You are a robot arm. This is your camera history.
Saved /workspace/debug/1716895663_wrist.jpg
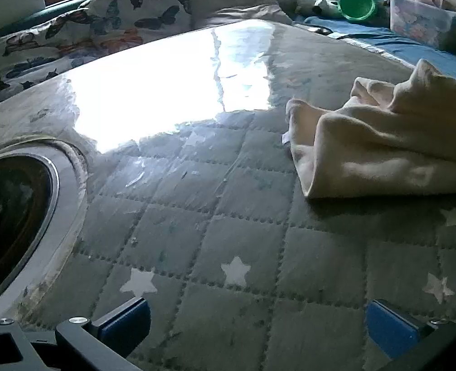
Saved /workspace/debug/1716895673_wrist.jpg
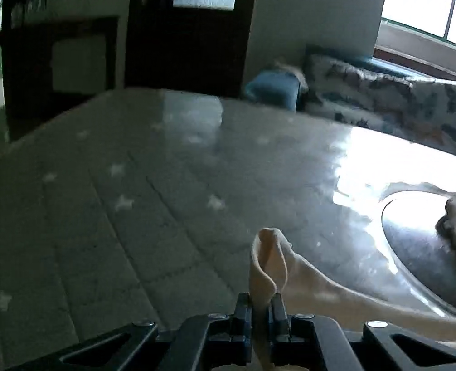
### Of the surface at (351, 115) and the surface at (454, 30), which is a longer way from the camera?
The surface at (454, 30).

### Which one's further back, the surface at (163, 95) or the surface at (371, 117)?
The surface at (371, 117).

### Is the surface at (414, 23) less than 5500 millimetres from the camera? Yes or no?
Yes.

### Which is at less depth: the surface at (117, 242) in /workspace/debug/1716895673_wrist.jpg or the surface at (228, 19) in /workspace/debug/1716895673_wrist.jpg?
The surface at (117, 242) in /workspace/debug/1716895673_wrist.jpg.

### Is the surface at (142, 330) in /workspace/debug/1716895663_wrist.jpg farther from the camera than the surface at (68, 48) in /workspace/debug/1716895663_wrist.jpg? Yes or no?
No.

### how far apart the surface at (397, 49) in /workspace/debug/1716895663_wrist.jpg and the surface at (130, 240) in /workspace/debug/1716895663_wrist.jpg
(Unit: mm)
~1686 millimetres.

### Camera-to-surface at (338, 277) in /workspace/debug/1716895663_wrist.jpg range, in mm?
~187 millimetres.

